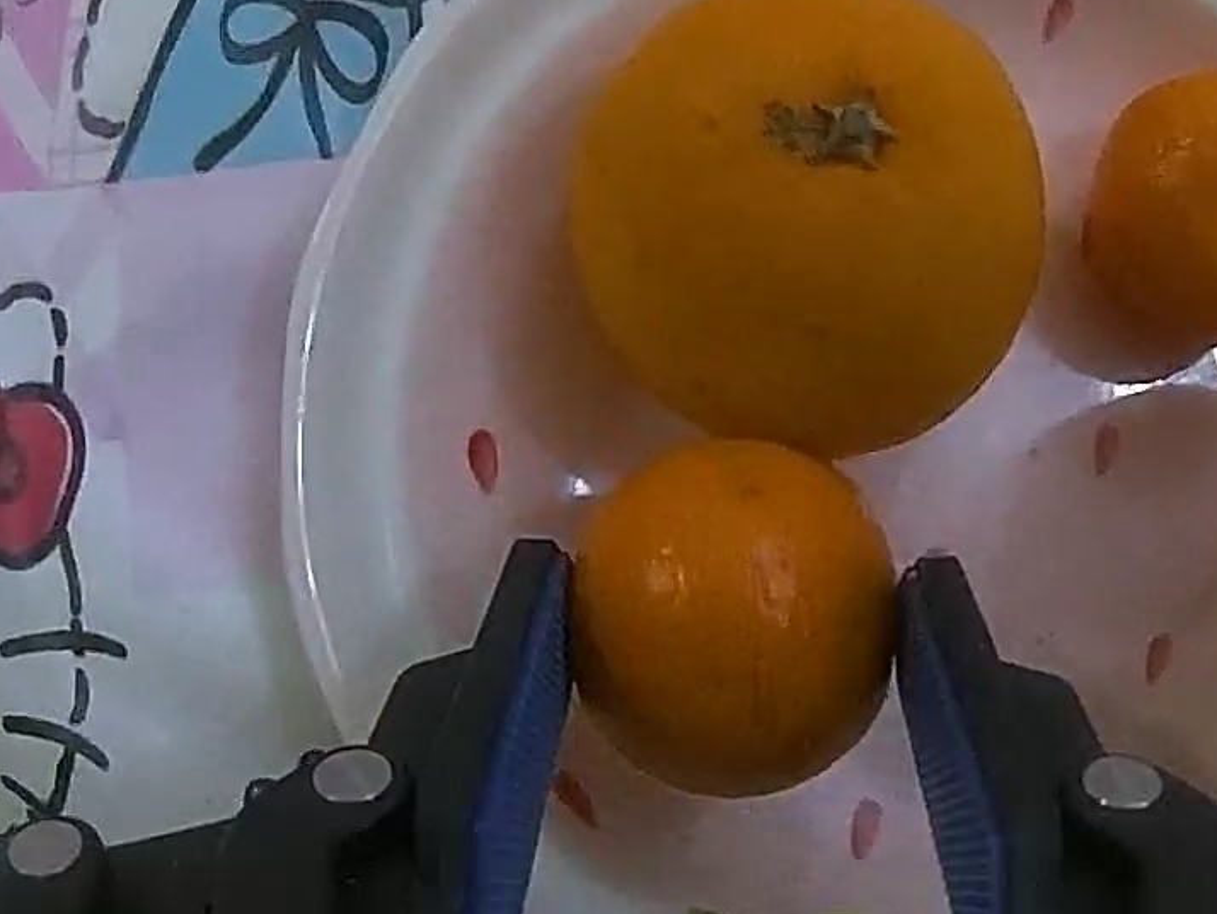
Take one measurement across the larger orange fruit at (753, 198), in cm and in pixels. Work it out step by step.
True size ≈ 5.8 cm
Endpoints: (576, 159), (1038, 261)
Size in pixels = √((1038 − 576)² + (261 − 159)²) = 473 px
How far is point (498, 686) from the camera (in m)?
0.090
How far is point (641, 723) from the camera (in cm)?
10.8
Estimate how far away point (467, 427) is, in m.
0.140
